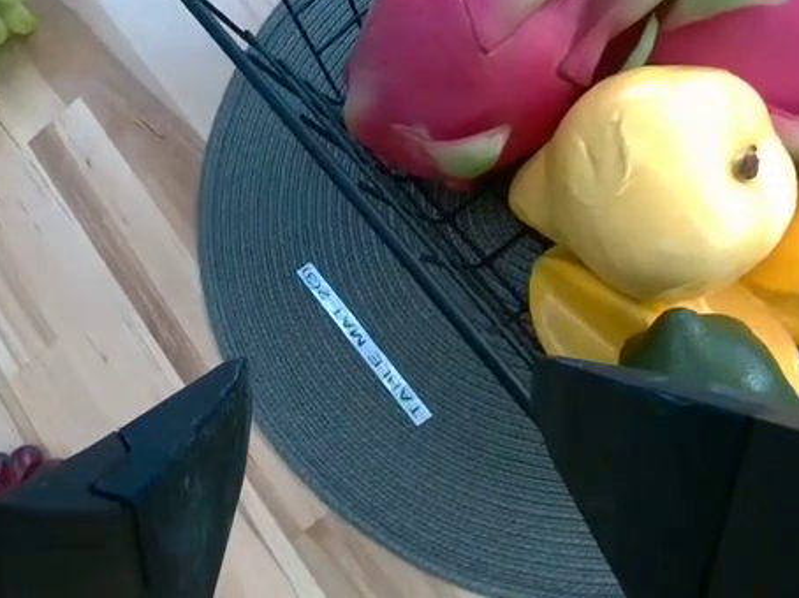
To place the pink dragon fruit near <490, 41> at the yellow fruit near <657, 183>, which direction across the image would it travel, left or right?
right

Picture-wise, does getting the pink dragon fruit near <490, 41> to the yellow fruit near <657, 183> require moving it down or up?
down

